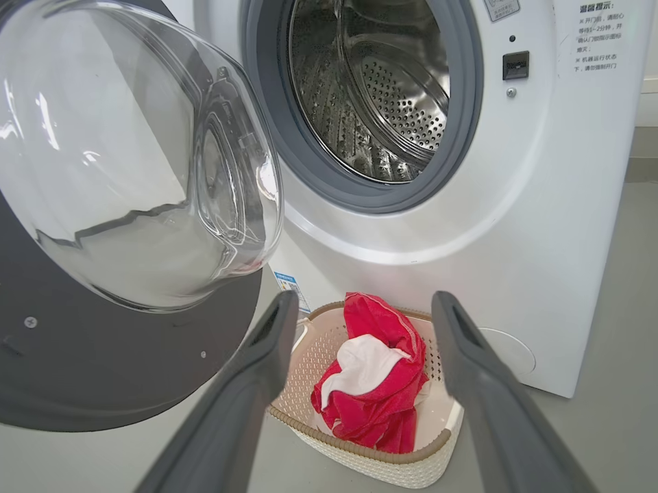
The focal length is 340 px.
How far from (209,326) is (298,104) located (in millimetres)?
353

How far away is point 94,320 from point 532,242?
40.4 centimetres

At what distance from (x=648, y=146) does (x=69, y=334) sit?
3.926ft

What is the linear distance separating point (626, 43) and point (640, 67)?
2.1 centimetres

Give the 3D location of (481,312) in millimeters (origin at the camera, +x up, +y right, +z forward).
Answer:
(-89, 205, 441)

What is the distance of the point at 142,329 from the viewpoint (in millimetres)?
301

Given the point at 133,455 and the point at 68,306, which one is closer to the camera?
the point at 68,306

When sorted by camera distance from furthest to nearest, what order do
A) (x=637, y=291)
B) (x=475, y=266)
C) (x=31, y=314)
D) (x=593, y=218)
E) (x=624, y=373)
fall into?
(x=637, y=291) → (x=624, y=373) → (x=475, y=266) → (x=593, y=218) → (x=31, y=314)

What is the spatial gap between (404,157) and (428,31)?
232 millimetres

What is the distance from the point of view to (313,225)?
57.5cm

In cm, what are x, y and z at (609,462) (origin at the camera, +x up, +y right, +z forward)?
(-26.8, 34.6, 38.1)

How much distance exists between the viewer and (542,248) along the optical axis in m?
0.34

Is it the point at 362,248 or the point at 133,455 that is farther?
the point at 133,455

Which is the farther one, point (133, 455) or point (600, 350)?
point (133, 455)

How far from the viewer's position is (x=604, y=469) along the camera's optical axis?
377mm

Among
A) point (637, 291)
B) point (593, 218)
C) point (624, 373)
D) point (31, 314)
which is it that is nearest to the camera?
point (31, 314)

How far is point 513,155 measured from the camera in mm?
318

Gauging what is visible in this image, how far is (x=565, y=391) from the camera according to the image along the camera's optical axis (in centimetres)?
43.0

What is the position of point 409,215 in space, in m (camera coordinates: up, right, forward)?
(0.042, 0.108, 0.446)

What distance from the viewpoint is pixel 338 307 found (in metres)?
0.58

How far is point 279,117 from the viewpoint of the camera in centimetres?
50.6

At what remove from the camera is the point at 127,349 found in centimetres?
28.6

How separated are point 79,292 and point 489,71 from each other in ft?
1.25
